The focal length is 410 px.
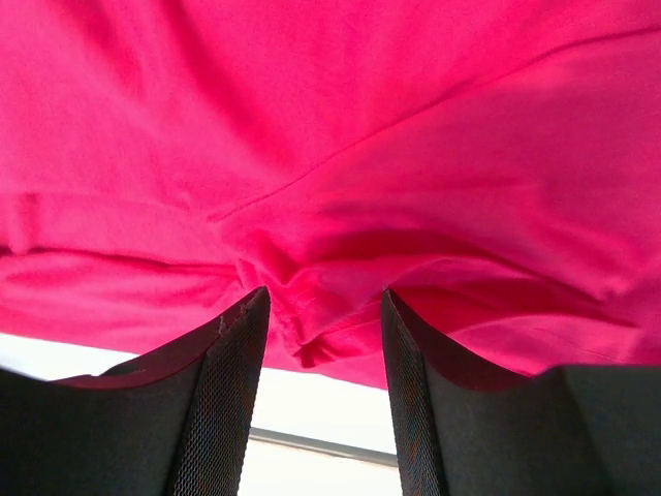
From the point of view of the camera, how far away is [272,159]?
0.153m

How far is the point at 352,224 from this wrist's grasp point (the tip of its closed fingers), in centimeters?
3.3

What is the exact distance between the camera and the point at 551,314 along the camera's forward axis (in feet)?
0.515

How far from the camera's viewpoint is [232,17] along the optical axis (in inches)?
5.28

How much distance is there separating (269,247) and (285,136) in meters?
0.050

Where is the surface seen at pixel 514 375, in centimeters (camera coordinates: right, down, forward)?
(3.2, 2.4, 7.4)

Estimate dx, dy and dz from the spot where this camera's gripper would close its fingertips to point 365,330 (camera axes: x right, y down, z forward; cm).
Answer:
(1.8, 2.0, 3.8)

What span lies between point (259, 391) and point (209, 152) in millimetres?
171

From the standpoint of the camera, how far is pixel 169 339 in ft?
0.831

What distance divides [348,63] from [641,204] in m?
0.108

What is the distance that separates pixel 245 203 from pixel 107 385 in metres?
0.114

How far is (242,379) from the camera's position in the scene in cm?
11.0

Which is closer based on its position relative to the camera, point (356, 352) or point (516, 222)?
point (516, 222)

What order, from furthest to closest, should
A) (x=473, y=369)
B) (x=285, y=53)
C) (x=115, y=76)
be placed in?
(x=115, y=76)
(x=285, y=53)
(x=473, y=369)

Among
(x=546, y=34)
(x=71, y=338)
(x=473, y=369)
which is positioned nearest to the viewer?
(x=473, y=369)

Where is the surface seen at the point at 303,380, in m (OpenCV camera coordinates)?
(-0.023, 0.085, 0.252)

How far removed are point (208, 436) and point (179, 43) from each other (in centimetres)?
12.5

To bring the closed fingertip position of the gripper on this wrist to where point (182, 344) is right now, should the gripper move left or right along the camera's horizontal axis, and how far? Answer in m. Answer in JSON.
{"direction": "left", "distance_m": 0.030}

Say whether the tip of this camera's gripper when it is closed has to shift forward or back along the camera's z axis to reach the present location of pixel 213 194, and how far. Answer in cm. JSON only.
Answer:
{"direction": "forward", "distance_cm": 2.9}

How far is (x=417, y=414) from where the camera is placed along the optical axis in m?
0.078

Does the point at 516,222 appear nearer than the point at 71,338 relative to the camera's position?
Yes

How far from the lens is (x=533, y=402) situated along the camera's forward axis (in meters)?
0.039

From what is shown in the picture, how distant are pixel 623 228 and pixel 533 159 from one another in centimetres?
4.4

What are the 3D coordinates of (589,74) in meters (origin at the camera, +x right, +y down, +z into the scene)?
(0.070, -0.048, 0.112)

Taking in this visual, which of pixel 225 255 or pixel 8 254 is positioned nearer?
pixel 225 255

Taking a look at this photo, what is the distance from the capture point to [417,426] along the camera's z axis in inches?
3.07

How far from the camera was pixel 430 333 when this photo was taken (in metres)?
0.101
